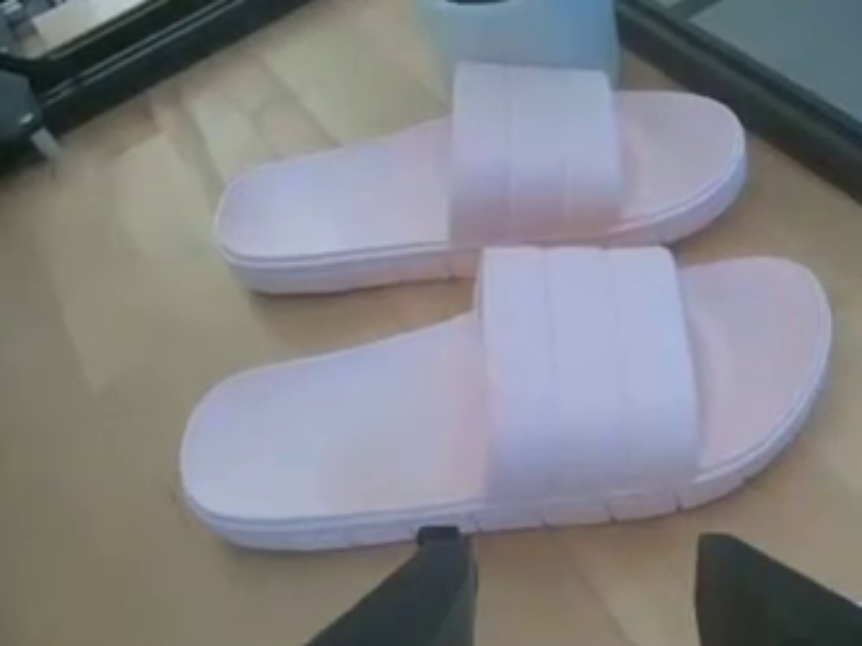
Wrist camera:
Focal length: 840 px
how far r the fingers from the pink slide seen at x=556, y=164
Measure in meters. My estimate: 0.274 m.
